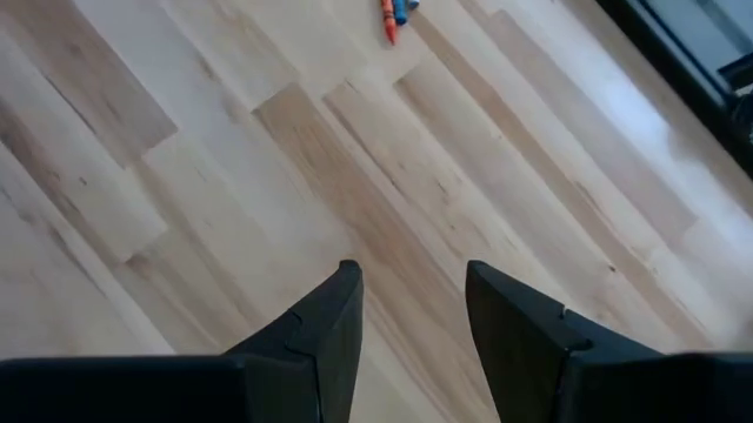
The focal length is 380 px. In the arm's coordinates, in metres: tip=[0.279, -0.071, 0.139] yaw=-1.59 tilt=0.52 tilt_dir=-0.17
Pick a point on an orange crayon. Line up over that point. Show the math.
Orange crayon: at (391, 25)
Where the gripper would land: (380, 273)
Error right in the image ~ 0.007 m
Error up in the image ~ 0.179 m
Image right, in the arm's axes = (cos(yaw), sin(yaw)) = (cos(-1.59), sin(-1.59)) = (-0.019, -1.000)
Image up, in the arm's axes = (-sin(yaw), cos(yaw)) = (1.000, -0.019)
Move = error right * image right + error up * image up = 0.007 * (-0.019, -1.000) + 0.179 * (1.000, -0.019) = (0.179, -0.010) m
Target = tip + move = (0.279, -0.071) + (0.179, -0.010) = (0.458, -0.081) m
Distance to move = sqrt(0.179**2 + (-0.010)**2) = 0.179 m
Lined up to begin with (within 0.02 m)? 0.179 >= 0.02, so no
